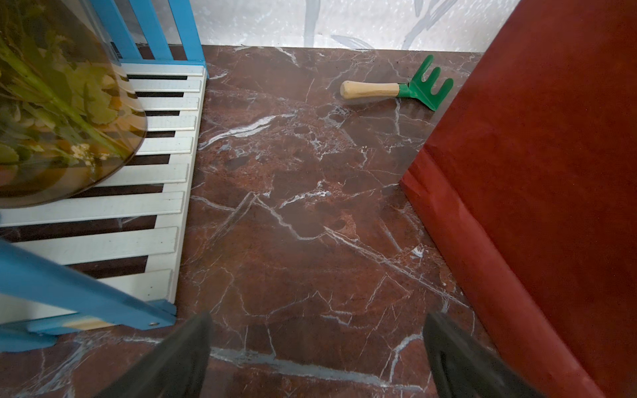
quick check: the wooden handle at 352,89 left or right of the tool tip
Right for the wooden handle at 352,89.

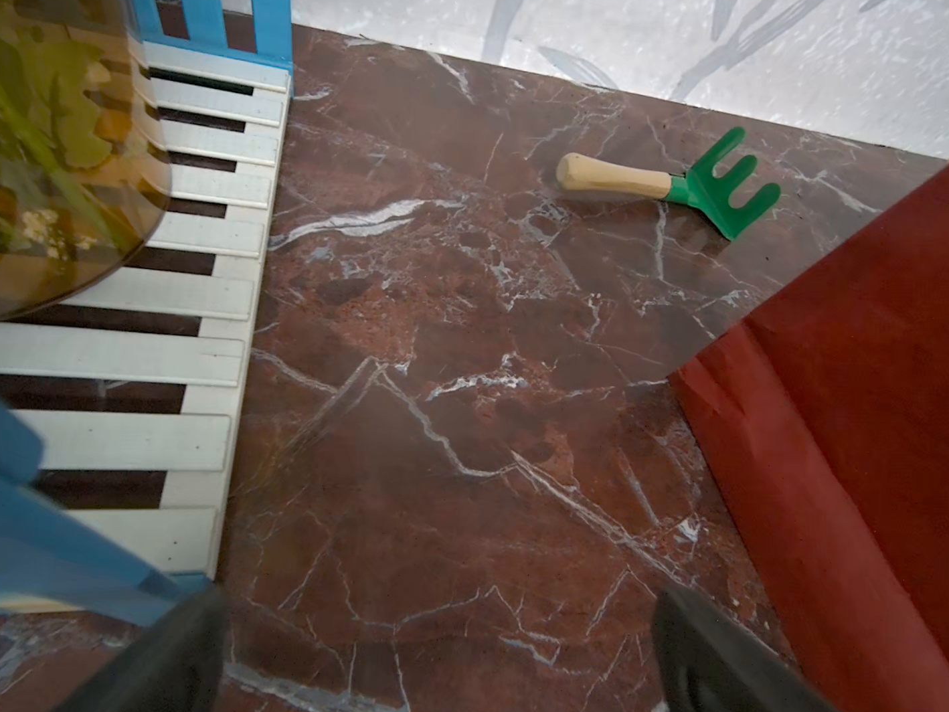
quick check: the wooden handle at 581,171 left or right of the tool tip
Right for the wooden handle at 581,171.

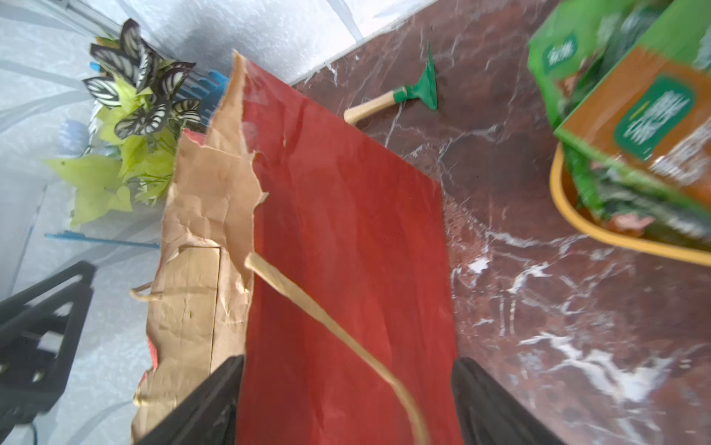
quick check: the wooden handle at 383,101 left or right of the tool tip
Right for the wooden handle at 383,101.

